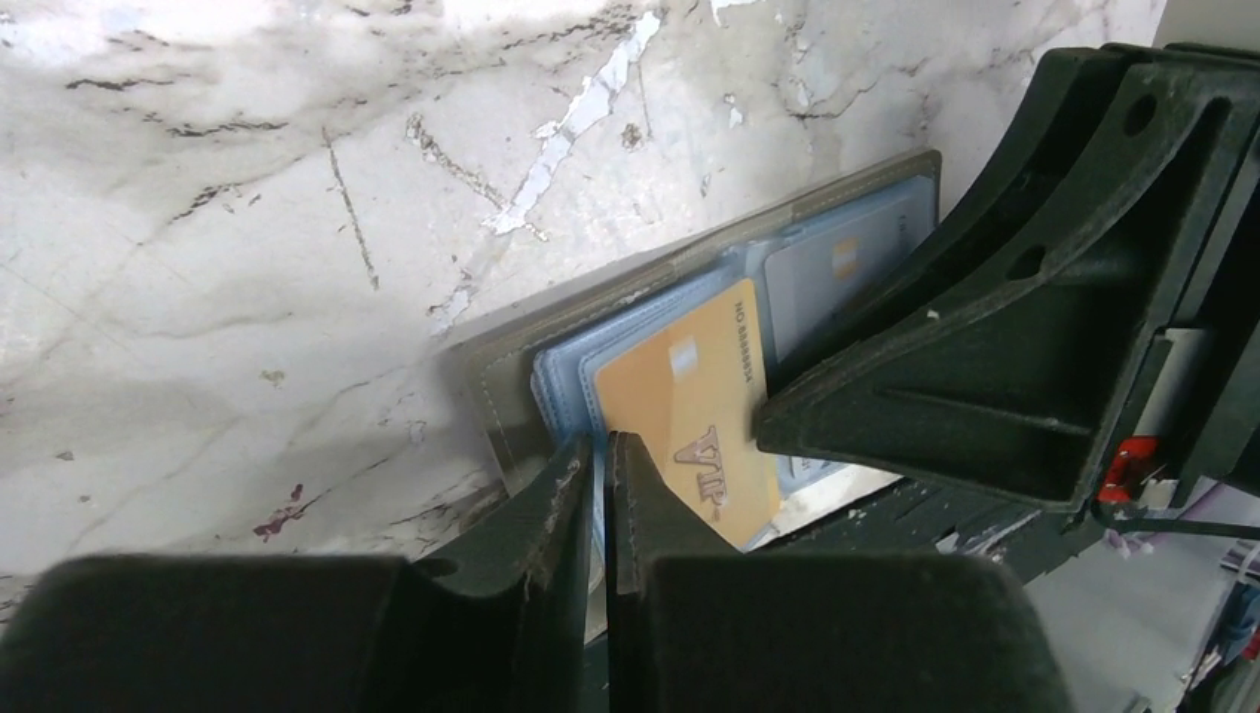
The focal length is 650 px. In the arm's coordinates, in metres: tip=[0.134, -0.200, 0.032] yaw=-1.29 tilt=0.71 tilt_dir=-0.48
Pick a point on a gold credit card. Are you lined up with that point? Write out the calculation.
Gold credit card: pixel (679, 389)
Spot straight below the gripper: (561, 407)
Offset right in the image ≈ 0.025 m
Offset up in the image ≈ 0.006 m
Image right, in the arm's axes = (cos(yaw), sin(yaw)) = (cos(-1.29), sin(-1.29)) = (0.277, -0.961)
Image up, in the arm's axes = (-sin(yaw), cos(yaw)) = (0.961, 0.277)
Move = offset right · image right + offset up · image up = 0.025 · (0.277, -0.961) + 0.006 · (0.961, 0.277) = (0.013, -0.022) m
Goal = tip + move = (0.134, -0.200) + (0.013, -0.022) = (0.147, -0.222) m
Distance to move = √(0.013² + (-0.022)²) = 0.026 m
Lined up (within 0.02 m)? 0.026 ≥ 0.02, so no
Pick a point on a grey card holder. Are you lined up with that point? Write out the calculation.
Grey card holder: pixel (497, 355)
Spot straight below the gripper: (561, 407)
Offset right in the image ≈ -0.017 m
Offset up in the image ≈ 0.018 m
Image right, in the arm's axes = (cos(yaw), sin(yaw)) = (cos(-1.29), sin(-1.29)) = (0.277, -0.961)
Image up, in the arm's axes = (-sin(yaw), cos(yaw)) = (0.961, 0.277)
Move = offset right · image right + offset up · image up = -0.017 · (0.277, -0.961) + 0.018 · (0.961, 0.277) = (0.013, 0.021) m
Goal = tip + move = (0.134, -0.200) + (0.013, 0.021) = (0.147, -0.179) m
Distance to move = √(0.013² + 0.021²) = 0.025 m
Lined up (within 0.02 m)? 0.025 ≥ 0.02, so no
